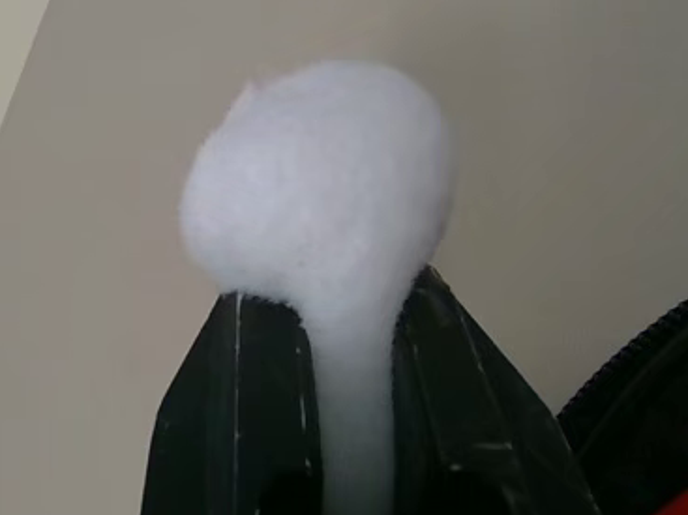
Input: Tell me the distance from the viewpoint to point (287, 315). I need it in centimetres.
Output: 6.9
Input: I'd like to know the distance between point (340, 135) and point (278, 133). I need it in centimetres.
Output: 0.6
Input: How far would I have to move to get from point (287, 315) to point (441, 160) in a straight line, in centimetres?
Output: 2.3
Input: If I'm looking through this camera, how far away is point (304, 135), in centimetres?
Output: 7.3
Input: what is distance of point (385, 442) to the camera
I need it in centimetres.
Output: 6.9
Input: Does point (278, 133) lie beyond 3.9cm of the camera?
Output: yes
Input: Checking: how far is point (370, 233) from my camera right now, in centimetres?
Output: 7.0
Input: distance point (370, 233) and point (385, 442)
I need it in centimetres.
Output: 1.9
